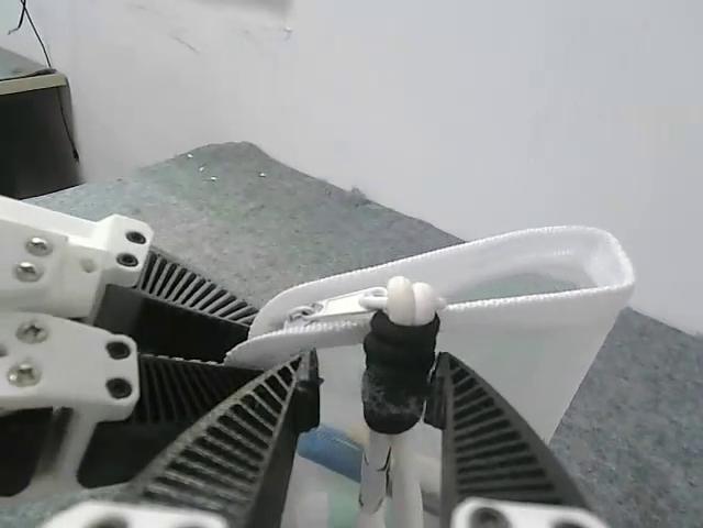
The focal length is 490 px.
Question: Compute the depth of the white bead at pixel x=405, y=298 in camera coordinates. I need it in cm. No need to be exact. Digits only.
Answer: 13

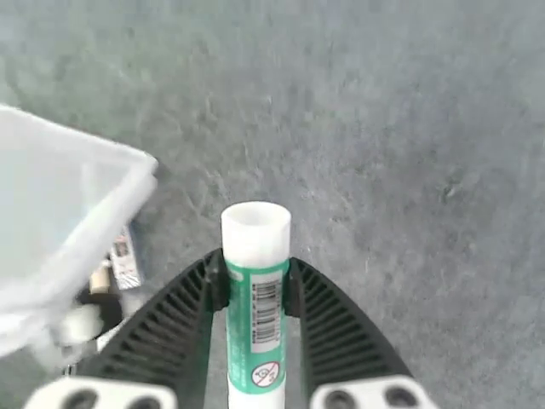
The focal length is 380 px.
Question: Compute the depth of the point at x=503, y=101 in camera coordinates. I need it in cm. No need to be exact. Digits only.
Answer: 33

